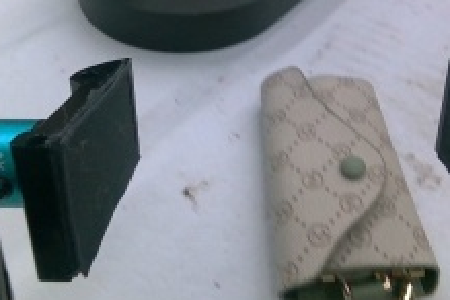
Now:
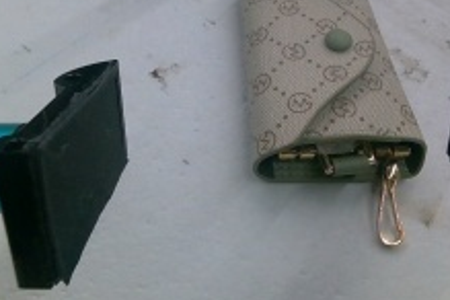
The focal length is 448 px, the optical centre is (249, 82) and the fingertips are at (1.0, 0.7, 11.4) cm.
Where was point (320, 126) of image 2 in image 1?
[338, 257]
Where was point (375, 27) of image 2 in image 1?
[387, 142]
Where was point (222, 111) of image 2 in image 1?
[249, 230]
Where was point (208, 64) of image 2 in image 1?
[234, 180]
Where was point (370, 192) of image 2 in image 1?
out of view
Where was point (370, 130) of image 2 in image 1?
[385, 259]
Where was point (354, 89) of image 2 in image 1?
[369, 216]
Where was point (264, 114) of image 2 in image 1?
[286, 245]
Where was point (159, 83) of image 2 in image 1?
[190, 202]
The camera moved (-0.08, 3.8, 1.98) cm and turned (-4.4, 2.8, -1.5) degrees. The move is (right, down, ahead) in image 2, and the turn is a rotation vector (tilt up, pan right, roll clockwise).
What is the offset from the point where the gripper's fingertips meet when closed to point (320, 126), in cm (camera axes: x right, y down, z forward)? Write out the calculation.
In image 1: (338, 257)
Lens distortion: small
Corrected for the turn = (338, 257) rotated by (4.4, -2.8, 1.5) degrees = (309, 219)
Disparity in y = 219 − 126 = 93 px
Pixels from centre = 219 − 82 = 137 px
Depth = (focal length × move down − pixels from centre × move ahead) ÷ disparity = (448 × 3.8 − 137 × 1.98) ÷ 93 = (1702.4 − 271.26) ÷ 93 = 1431.14 ÷ 93 = 15.4 cm
Right of the camera = (x − centre x) × depth ÷ focal length = (320 − 249) × 15.4 ÷ 448 = 2.4 cm
Down from the camera = (y − centre y) × depth ÷ focal length = (126 − 82) × 15.4 ÷ 448 = 1.5 cm
Offset = (right, down, depth) − fingertips = (2.4, 1.5, 15.4) − (1.0, 0.7, 11.4) = (1.4, 0.8, 4.0) cm
Is that point where the fingertips would close? no
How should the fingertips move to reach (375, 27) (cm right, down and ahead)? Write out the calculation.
In image 1: (387, 142)
Lens distortion: small
Corrected for the turn = (387, 142) rotated by (4.4, -2.8, 1.5) degrees = (361, 110)
Disparity in y = 110 − 27 = 83 px
Pixels from centre = 110 − 82 = 28 px
Depth = (focal length × move down − pixels from centre × move ahead) ÷ disparity = (448 × 3.8 − 28 × 1.98) ÷ 83 = (1702.4 − 55.44) ÷ 83 = 1646.96 ÷ 83 = 19.8 cm
Right of the camera = (x − centre x) × depth ÷ focal length = (375 − 249) × 19.8 ÷ 448 = 5.6 cm
Down from the camera = (y − centre y) × depth ÷ focal length = (27 − 82) × 19.8 ÷ 448 = -2.4 cm
Offset = (right, down, depth) − fingertips = (5.6, -2.4, 19.8) − (1.0, 0.7, 11.4) = (4.6, -3.1, 8.4) cm
Is that point where the fingertips would close? no
